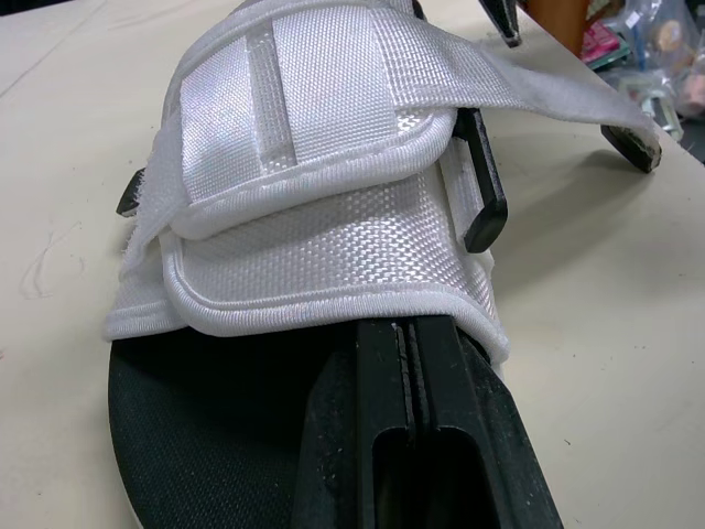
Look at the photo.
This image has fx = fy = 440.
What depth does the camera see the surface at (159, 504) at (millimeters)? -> 93
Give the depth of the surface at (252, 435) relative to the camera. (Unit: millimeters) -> 99
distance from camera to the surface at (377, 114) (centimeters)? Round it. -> 9
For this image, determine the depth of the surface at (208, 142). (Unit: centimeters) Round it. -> 10
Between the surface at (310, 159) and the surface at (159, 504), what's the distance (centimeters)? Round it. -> 8
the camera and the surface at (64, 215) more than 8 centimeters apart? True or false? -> True
